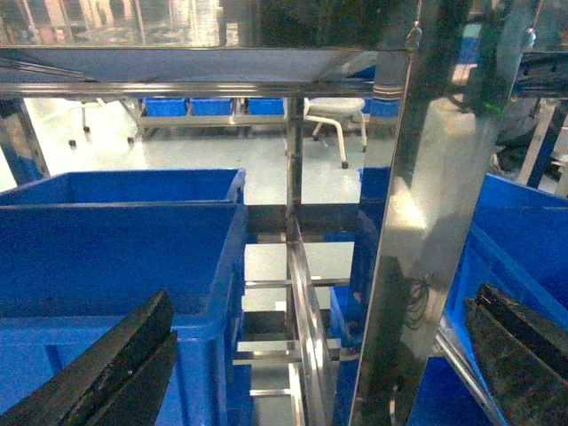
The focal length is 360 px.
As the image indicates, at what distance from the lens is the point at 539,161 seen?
948mm

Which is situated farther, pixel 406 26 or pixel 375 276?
pixel 375 276

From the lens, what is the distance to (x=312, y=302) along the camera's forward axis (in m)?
0.64

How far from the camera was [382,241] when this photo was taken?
0.15 m

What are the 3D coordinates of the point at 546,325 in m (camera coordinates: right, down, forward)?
(0.055, 0.022, 0.077)

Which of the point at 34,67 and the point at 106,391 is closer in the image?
the point at 106,391

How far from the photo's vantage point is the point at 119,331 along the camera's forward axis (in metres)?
0.08

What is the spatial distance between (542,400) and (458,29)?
102mm

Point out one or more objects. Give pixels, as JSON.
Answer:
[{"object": "shiny upright post", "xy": [417, 223]}]

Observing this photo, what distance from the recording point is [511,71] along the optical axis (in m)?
0.12

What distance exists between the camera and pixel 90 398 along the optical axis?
66mm

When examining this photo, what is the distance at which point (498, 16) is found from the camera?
0.352 feet

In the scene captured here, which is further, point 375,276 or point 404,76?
point 375,276

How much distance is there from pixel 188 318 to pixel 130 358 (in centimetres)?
21.8

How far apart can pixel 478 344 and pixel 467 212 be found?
0.193 feet

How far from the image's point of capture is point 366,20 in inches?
4.21

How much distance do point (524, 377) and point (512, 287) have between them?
1.157ft

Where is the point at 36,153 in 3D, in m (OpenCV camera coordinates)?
(-0.636, -0.173, 0.890)
